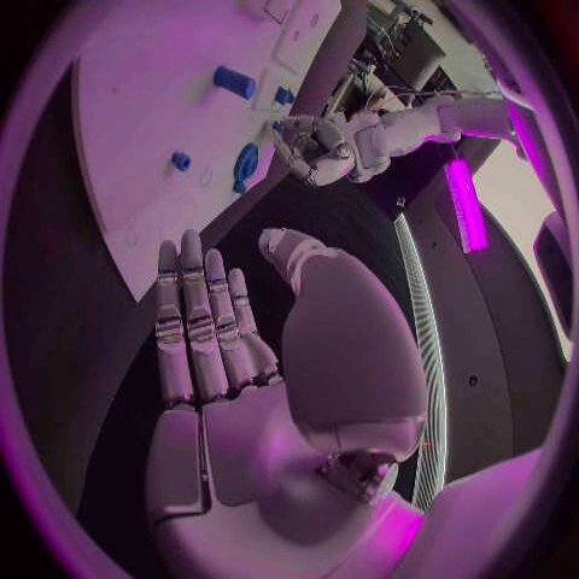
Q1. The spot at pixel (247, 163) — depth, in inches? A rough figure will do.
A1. Maybe 10 inches.

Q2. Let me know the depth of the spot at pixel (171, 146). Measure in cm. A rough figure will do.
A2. I'd say 11 centimeters.

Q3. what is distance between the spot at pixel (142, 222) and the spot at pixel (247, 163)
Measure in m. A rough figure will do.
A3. About 0.20 meters apart.

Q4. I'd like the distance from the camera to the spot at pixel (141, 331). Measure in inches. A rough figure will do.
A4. Its depth is about 8 inches.

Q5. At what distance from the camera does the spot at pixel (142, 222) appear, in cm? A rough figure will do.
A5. The spot at pixel (142, 222) sits about 12 centimeters away.

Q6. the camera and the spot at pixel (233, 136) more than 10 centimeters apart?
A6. Yes.

